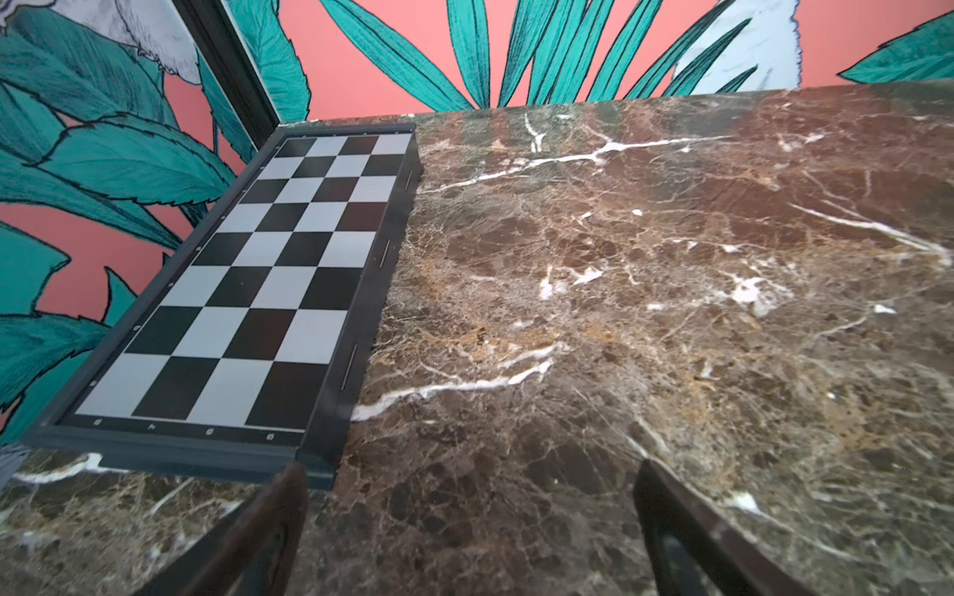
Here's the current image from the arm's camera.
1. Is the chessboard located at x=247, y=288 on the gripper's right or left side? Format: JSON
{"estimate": "left"}
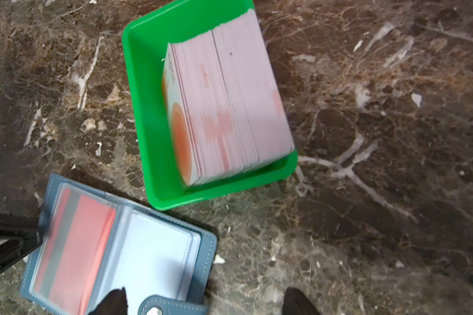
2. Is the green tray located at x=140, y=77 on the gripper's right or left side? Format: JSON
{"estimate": "left"}
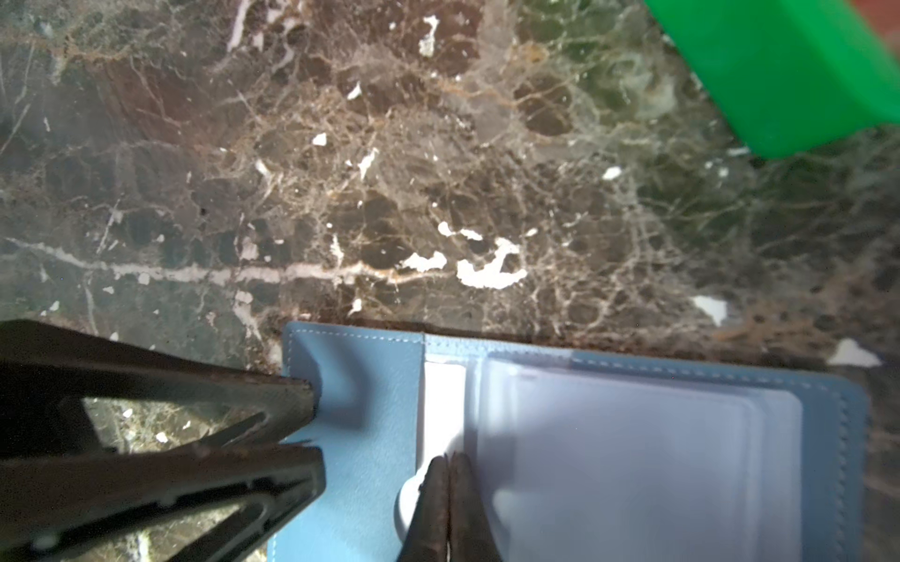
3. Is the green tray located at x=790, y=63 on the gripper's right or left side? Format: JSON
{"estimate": "right"}
